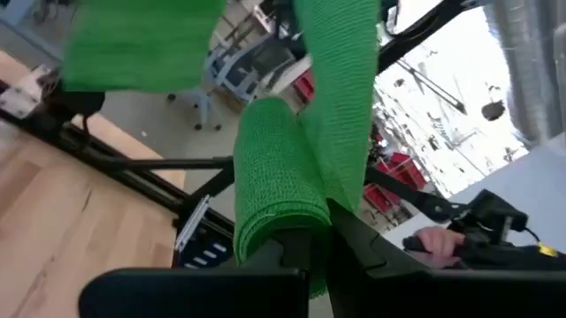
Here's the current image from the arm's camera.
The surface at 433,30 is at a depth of 569 mm.
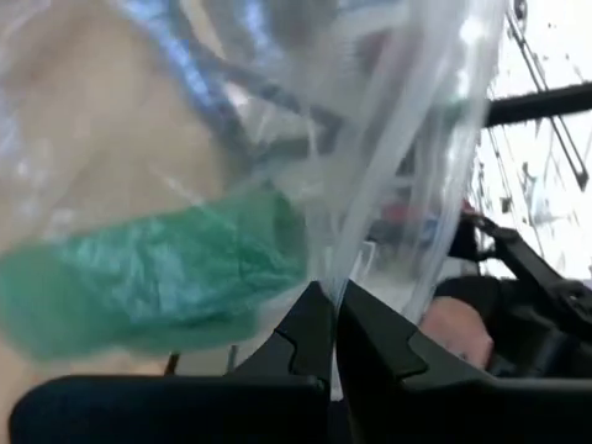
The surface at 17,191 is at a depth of 343 mm.
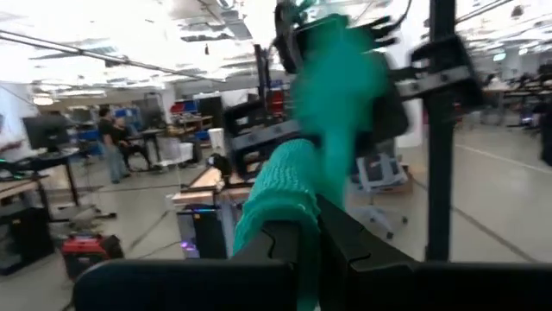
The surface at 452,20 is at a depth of 483 mm.
